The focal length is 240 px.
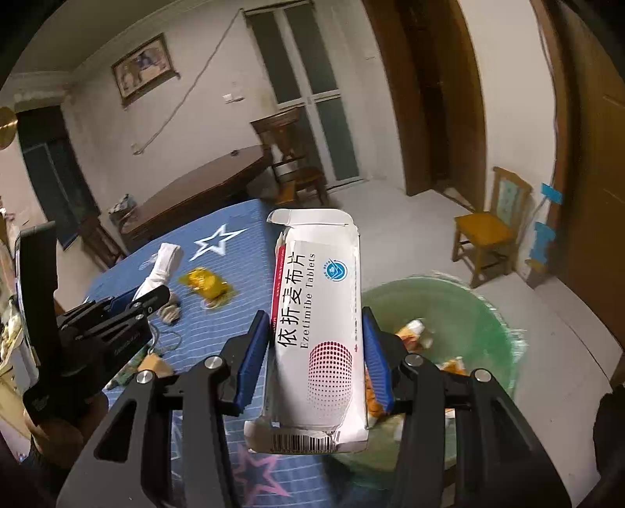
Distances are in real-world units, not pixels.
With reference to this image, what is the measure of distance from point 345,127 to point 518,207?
5.801ft

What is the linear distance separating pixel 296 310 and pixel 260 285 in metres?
0.265

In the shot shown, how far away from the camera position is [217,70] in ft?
4.765

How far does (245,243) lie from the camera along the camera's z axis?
0.488 m

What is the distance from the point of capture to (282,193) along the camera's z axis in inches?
58.69

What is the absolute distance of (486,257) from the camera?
105.3 cm

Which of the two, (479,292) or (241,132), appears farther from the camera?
(241,132)

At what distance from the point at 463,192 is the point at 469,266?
0.877m

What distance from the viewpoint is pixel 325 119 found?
1.996 meters

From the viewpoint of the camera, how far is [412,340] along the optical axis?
300 millimetres

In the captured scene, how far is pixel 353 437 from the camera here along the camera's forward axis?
0.080m

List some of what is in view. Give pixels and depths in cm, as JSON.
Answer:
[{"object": "green-lined trash bin", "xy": [481, 324], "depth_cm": 23.7}, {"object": "white tablet box", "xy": [318, 313], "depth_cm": 11.4}]

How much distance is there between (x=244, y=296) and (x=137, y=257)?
1.760 feet

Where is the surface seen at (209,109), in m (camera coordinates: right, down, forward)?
(-0.916, -1.289, 1.632)

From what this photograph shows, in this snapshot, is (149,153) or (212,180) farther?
(149,153)

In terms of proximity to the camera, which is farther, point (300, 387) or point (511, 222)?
point (511, 222)

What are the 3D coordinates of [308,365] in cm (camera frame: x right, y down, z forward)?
(-0.3, 4.8, 9.9)

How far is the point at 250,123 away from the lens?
174.1cm
